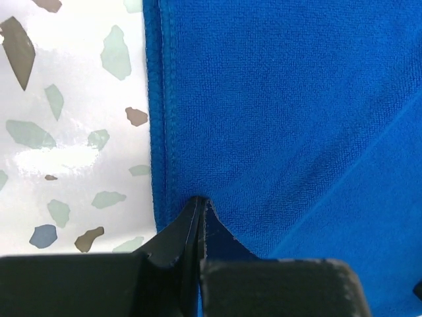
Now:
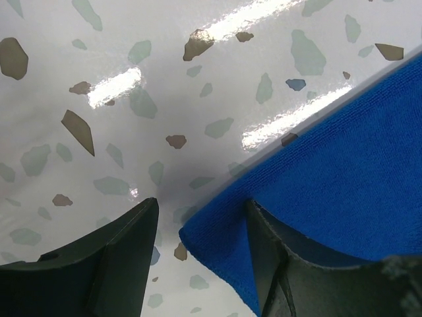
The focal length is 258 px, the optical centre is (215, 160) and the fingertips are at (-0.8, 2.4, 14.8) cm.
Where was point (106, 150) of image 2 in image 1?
[44, 91]
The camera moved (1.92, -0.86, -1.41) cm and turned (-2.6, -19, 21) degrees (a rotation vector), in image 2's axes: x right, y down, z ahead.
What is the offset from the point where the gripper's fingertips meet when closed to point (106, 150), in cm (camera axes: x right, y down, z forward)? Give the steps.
Same point in image 1: (44, 91)
Lens distortion: small
With the camera's turn undone = (44, 91) rotated by (2.6, 19, -21) degrees = (133, 132)
Disparity in x = 133 - 106 = 27 px
Pixels from centre = 133 - 215 = -82 px
Depth = (focal length * move right - pixels from centre * move ahead) / disparity = (258 * 1.92 - (-82) * (-1.41)) / 27 = (495.36 - 115.62) / 27 = 379.74 / 27 = 14.1 cm
Right of the camera = (x - centre x) * depth / focal length = (106 - 215) * 14.1 / 258 = -6.0 cm
Down from the camera = (y - centre y) * depth / focal length = (150 - 160) * 14.1 / 258 = -0.5 cm
Offset = (right, down, depth) - fingertips = (-6.0, -0.5, 14.1) - (-0.8, 2.4, 14.8) = (-5.2, -2.9, -0.7) cm
Between the fingers? no
